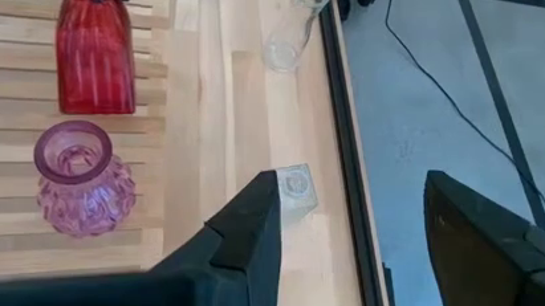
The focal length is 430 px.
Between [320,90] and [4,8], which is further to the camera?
[320,90]

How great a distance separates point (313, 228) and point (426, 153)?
1223 millimetres

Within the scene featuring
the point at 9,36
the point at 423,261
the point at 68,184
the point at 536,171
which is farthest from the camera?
the point at 536,171

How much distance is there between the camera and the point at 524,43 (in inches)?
80.74

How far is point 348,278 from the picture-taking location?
0.544 m

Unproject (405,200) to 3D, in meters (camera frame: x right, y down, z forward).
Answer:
(0.483, 0.173, 1.546)

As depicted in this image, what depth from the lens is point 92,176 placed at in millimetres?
242

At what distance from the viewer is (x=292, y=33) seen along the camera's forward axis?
2.147 ft

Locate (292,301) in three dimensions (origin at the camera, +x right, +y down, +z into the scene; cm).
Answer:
(2.5, 17.5, 52.0)

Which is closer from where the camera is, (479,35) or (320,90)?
(320,90)

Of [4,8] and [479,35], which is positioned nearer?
[4,8]

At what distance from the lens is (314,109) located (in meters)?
0.628

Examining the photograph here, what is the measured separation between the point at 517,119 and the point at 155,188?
1905mm

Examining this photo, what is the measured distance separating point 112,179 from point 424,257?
4.610 ft

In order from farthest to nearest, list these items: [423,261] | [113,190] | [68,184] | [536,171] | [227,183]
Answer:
[536,171] → [423,261] → [227,183] → [113,190] → [68,184]

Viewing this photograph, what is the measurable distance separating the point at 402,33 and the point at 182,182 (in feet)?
5.237

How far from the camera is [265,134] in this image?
1.952ft

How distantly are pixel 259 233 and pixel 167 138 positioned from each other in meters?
0.502

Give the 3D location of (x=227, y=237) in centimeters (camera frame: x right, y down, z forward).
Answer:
(-0.7, 1.4, 7.3)

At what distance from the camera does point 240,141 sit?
58.2cm

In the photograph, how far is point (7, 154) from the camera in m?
0.465

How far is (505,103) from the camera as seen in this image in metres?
1.859

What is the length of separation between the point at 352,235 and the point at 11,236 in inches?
14.93
